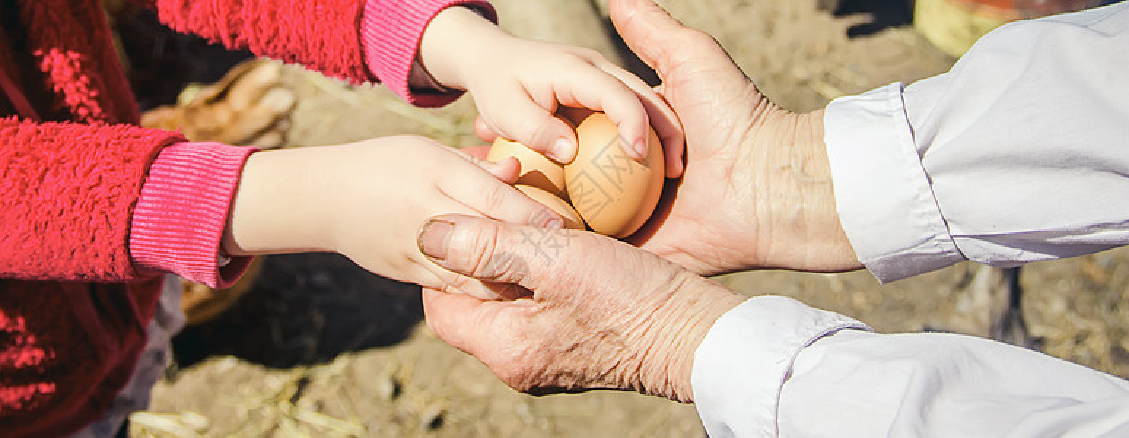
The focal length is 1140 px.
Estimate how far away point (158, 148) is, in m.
0.539
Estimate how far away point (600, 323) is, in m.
0.581
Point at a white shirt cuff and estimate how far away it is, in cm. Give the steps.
Location: (884, 187)
Opposite edges: (854, 97), (913, 275)
Size in the image = sqrt((913 - 854)^2 + (275 - 97)^2) = 188 px
Physical size: about 9.9 cm
Depth = focal length * physical size / size in the image = 1140 * 9.9 / 188 = 60.0 cm
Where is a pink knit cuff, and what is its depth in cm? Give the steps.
Location: (188, 212)
Opposite edges: (175, 273), (203, 142)
Size in the image = sqrt((203 - 175)^2 + (273 - 142)^2) = 134 px
Physical size: about 6.3 cm
Depth = focal length * physical size / size in the image = 1140 * 6.3 / 134 = 53.6 cm
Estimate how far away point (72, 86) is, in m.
0.565
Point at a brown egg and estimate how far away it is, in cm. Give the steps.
Location: (613, 178)
Opposite edges: (592, 114), (630, 234)
Size in the image = sqrt((630 - 592)^2 + (234 - 114)^2) = 126 px
Physical size: about 6.6 cm
Depth = focal length * physical size / size in the image = 1140 * 6.6 / 126 = 59.7 cm
